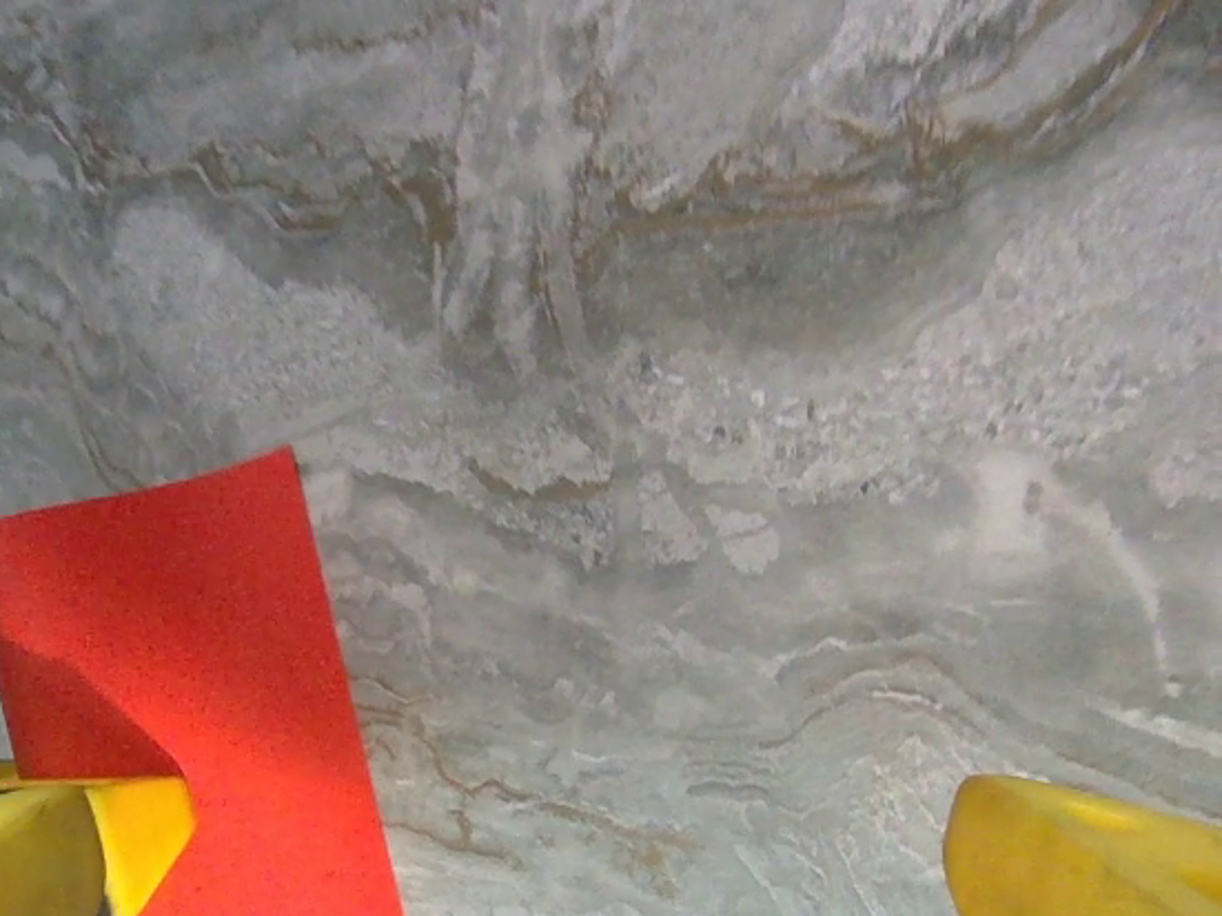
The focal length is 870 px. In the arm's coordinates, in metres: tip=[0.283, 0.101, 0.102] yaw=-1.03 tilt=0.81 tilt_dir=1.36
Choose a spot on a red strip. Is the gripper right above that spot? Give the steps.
Red strip: at (160, 628)
Spot straight below the gripper: (808, 708)
Gap right in the image ≈ -0.178 m
Gap up in the image ≈ 0.011 m
Image right, in the arm's axes = (cos(yaw), sin(yaw)) = (cos(-1.03), sin(-1.03)) = (0.515, -0.857)
Image up, in the arm's axes = (-sin(yaw), cos(yaw)) = (0.857, 0.515)
Move = gap right * image right + gap up * image up = -0.178 * (0.515, -0.857) + 0.011 * (0.857, 0.515) = (-0.082, 0.158) m
New position = tip + move = (0.283, 0.101) + (-0.082, 0.158) = (0.201, 0.259) m
Length of the move = sqrt((-0.082)^2 + 0.158^2) = 0.178 m
Lined up (within 0.02 m)? 0.178 >= 0.02, so no
